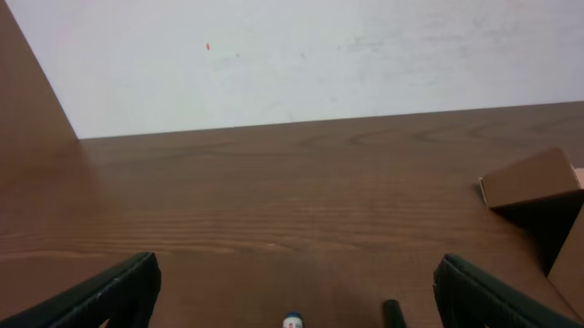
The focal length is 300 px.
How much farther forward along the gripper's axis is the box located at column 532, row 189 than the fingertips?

15.9 cm.

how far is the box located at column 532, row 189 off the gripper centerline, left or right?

My estimate is 21.7 cm to the right.

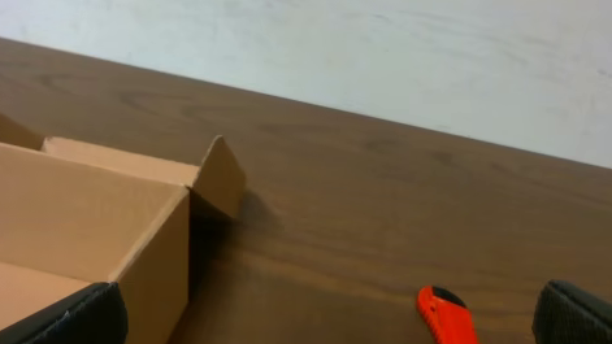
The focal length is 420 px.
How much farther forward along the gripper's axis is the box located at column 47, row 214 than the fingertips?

15.7 cm.

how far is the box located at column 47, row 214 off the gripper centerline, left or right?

My estimate is 17.8 cm to the left.

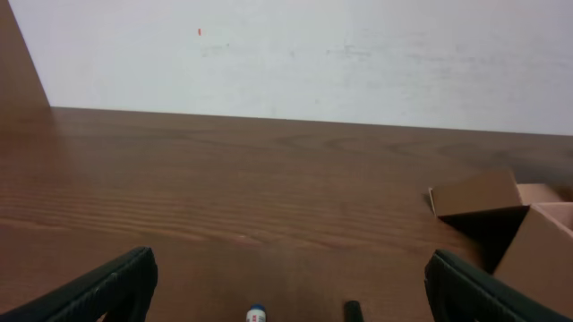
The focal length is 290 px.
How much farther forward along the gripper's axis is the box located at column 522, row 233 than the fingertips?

12.0 cm.

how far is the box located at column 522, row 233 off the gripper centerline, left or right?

My estimate is 19.6 cm to the right.

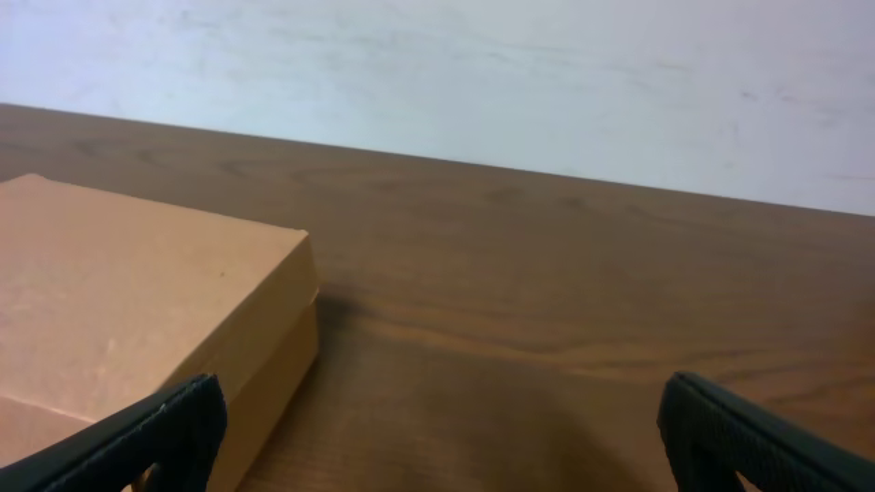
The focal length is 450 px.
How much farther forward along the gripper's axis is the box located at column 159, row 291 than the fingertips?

9.6 cm.

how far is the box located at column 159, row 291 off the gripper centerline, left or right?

My estimate is 12.2 cm to the left.

